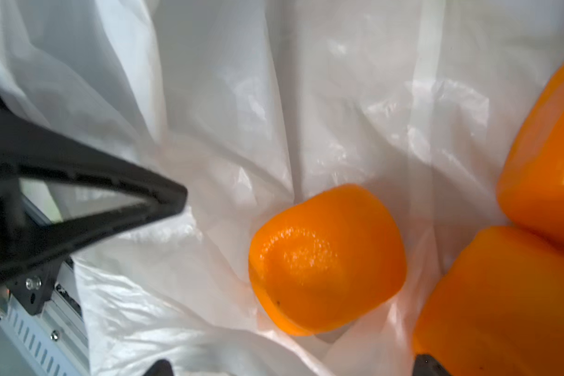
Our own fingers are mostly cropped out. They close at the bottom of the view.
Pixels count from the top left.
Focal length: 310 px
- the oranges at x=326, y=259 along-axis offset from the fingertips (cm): 4
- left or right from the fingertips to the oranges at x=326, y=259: right
